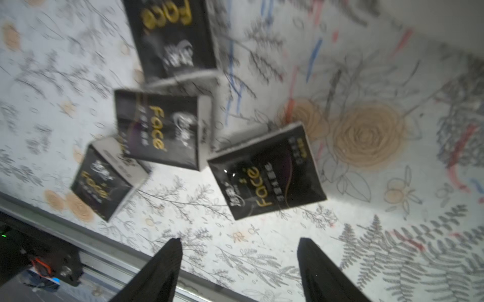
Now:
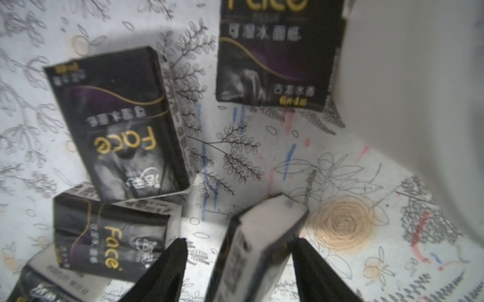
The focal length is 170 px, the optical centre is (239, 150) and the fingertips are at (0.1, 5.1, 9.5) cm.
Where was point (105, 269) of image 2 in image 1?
[154, 150]
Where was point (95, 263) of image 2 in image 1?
[146, 145]
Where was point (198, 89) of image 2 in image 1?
out of view
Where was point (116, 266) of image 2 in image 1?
[162, 146]
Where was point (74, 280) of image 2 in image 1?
[121, 166]
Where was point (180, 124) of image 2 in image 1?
[212, 12]
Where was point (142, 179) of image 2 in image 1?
[179, 57]
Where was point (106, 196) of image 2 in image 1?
[151, 78]
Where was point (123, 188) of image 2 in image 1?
[164, 68]
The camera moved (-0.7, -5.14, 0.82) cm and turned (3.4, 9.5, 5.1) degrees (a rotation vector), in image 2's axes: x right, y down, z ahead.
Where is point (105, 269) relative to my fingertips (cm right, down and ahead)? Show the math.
Match in image 1: (154, 150)
Lens distortion: small
Corrected for the turn = (154, 150) rotated by (-3.4, -9.5, -5.1) degrees = (116, 170)
Shift in y = 170 - 269 = -99 px
Pixels from centre = 170 - 150 = 20 px
Depth = (focal length × move down - pixels from centre × move ahead) / shift = (170 × (-5.14) - 20 × 0.82) / (-99) = (-873.8 - 16.4) / (-99) = -890.2 / (-99) = 9.0 cm
Right of the camera ≈ -7.1 cm
Down from the camera ≈ 5.9 cm
Offset = (right, down, depth) - fingertips = (-7.1, 5.9, 9.0) - (0.1, 5.1, 9.5) = (-7.2, 0.8, -0.5) cm
Would closing now pinch that exact spot? no
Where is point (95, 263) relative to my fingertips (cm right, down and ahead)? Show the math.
Match in image 1: (146, 145)
Lens distortion: small
Corrected for the turn = (146, 145) rotated by (-3.4, -9.5, -5.1) degrees = (106, 166)
Shift in y = 166 - 263 = -97 px
Pixels from centre = 166 - 150 = 16 px
Depth = (focal length × move down - pixels from centre × move ahead) / shift = (170 × (-5.14) - 16 × 0.82) / (-97) = (-873.8 - 13.12) / (-97) = -886.92 / (-97) = 9.1 cm
Right of the camera ≈ -7.8 cm
Down from the camera ≈ 5.7 cm
Offset = (right, down, depth) - fingertips = (-7.8, 5.7, 9.1) - (0.1, 5.1, 9.5) = (-7.9, 0.6, -0.4) cm
Would closing now pinch that exact spot? no
